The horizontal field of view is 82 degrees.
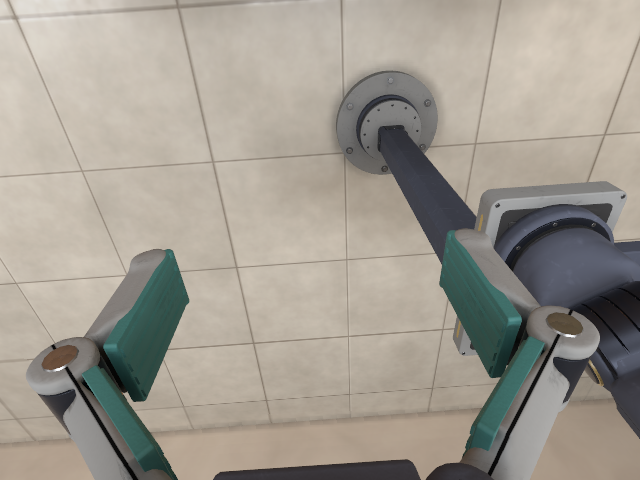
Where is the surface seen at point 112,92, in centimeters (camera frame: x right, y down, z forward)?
(-70.6, -50.2, 124.5)

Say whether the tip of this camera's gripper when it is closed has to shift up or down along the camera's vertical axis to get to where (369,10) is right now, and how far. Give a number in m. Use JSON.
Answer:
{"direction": "up", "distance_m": 0.730}

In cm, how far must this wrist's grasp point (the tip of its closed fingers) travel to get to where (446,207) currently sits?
65.3

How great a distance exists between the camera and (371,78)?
1.21 metres

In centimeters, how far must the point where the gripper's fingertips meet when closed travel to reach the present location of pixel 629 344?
31.1

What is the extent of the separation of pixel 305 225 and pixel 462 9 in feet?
3.06

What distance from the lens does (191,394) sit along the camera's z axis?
2.14 meters

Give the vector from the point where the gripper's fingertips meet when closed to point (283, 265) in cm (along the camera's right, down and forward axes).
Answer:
(-16.3, 10.7, 153.1)

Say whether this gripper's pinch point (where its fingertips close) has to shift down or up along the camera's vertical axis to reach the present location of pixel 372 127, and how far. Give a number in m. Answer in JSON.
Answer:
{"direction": "up", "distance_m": 0.390}

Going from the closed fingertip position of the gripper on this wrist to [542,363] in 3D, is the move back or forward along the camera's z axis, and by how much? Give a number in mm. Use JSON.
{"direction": "back", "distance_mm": 55}

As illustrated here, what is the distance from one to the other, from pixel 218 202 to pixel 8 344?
1406mm

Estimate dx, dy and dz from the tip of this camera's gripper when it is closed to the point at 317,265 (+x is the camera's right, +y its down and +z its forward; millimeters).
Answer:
(-9, 107, 1539)

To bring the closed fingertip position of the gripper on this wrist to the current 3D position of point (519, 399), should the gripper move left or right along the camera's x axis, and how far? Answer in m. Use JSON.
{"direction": "right", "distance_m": 0.043}

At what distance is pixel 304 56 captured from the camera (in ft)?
3.97

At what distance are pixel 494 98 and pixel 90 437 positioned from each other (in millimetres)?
1507

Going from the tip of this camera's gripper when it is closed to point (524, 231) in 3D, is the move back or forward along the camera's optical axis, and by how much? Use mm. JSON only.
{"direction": "forward", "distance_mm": 269}

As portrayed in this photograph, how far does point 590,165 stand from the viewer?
57.73 inches

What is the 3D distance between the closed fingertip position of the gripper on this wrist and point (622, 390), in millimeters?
302

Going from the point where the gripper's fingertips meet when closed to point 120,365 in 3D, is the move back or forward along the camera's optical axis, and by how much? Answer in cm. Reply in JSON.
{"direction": "back", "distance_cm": 4.0}

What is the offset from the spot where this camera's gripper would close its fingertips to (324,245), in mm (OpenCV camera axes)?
(23, 15, 1482)
